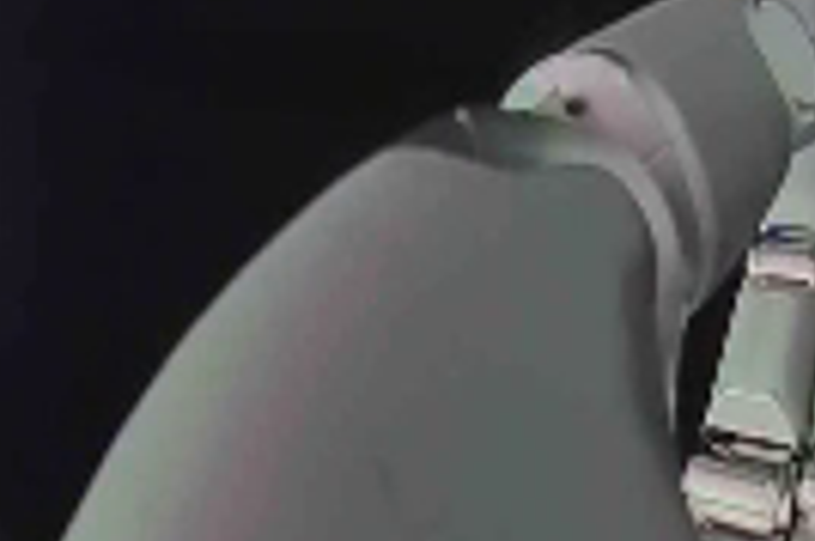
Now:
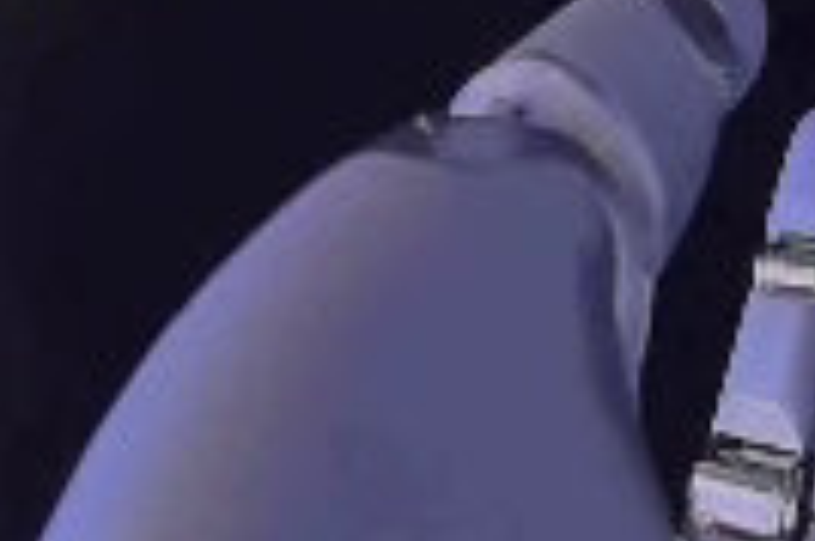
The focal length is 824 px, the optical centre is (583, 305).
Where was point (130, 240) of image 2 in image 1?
[65, 417]
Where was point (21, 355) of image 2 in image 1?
out of view
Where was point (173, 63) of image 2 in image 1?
[98, 239]
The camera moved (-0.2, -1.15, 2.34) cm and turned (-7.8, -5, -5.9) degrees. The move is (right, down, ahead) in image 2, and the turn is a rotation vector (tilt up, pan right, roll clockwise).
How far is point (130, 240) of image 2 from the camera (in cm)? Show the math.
In image 1: (65, 417)
Lens distortion: too large to triangulate
Depth: about 84.3 cm
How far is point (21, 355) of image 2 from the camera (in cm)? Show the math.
In image 1: out of view, so can't triangulate
Depth: about 87.3 cm
